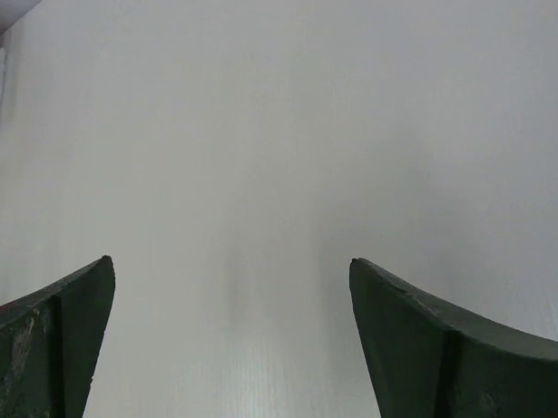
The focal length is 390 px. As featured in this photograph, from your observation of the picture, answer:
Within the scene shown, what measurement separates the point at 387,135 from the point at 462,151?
4.5cm

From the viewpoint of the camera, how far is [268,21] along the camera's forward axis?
1.099ft

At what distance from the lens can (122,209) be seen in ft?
1.186

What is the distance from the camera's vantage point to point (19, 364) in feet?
0.256

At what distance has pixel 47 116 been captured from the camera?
0.479 meters

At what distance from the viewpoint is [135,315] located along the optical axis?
12.60 inches

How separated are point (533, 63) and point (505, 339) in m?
0.209

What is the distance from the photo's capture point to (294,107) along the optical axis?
0.983 ft

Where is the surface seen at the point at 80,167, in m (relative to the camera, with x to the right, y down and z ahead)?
(-0.220, -0.046, 0.415)

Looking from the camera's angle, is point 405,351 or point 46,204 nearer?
point 405,351

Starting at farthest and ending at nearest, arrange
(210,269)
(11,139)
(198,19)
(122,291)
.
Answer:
(11,139) > (198,19) > (122,291) > (210,269)

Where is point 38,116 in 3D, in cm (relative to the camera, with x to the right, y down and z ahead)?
(-32.0, -12.3, 49.2)

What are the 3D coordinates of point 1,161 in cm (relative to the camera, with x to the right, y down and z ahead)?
(-39.0, -6.7, 51.3)

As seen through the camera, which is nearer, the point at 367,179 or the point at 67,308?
the point at 67,308

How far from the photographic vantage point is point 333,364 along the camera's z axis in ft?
0.780

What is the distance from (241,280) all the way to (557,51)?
0.231m

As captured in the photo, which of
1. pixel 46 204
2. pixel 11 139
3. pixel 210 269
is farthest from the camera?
pixel 11 139

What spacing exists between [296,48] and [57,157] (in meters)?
0.313

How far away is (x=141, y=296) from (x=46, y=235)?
176 mm

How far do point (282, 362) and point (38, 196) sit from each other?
1.198 feet

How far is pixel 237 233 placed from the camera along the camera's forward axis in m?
0.294

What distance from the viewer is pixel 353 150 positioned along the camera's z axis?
0.268 meters
